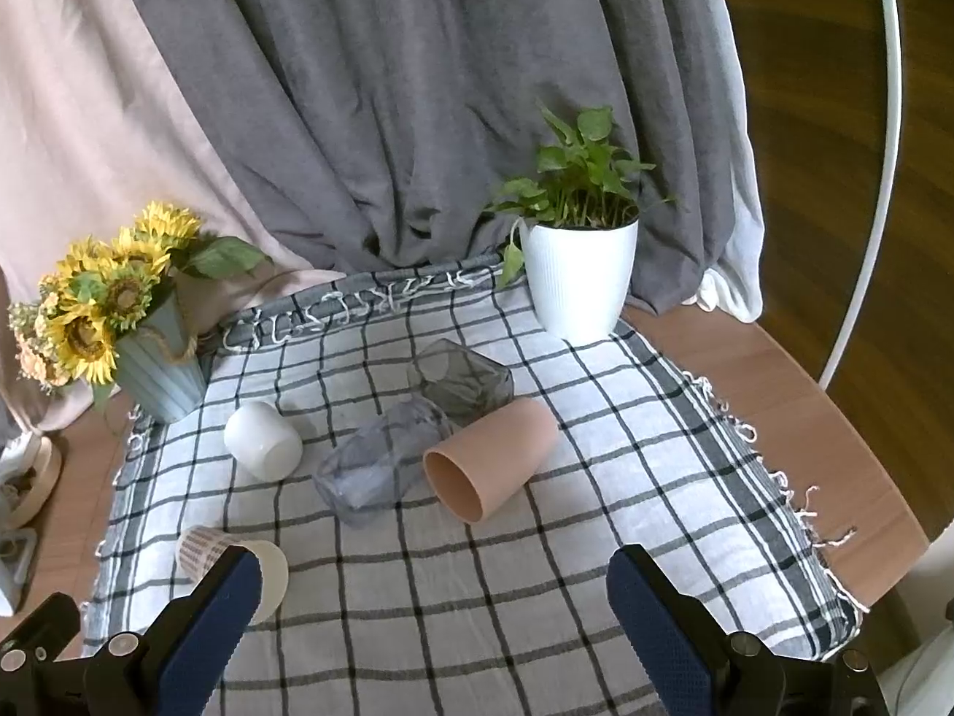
Which side of the green leafy plant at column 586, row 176 needs a block so the plain white cup at column 258, row 437 can't slide sideways into it, right or left, from the camera's view?
=> left
If sunlight bounced off a mirror at the green leafy plant and landed on the plain white cup at column 258, row 437, which way in the frame would the reflected light travel, left or right?
=> left
In top-left-origin pixel coordinates, is the y of the green leafy plant minus the y of the plain white cup at column 258, row 437 negative or positive?
=> negative
